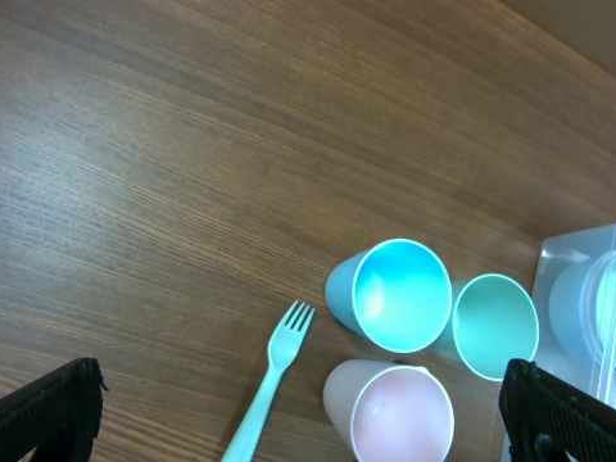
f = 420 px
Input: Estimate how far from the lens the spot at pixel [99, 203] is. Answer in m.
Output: 0.310 m
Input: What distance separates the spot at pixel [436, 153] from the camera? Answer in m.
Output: 0.404 m
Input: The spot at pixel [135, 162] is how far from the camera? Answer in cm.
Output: 32.1 cm
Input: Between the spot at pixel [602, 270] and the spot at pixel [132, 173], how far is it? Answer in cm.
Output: 38.6 cm
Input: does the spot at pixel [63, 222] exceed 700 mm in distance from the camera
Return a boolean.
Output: false
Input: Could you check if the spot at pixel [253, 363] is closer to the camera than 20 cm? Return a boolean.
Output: false
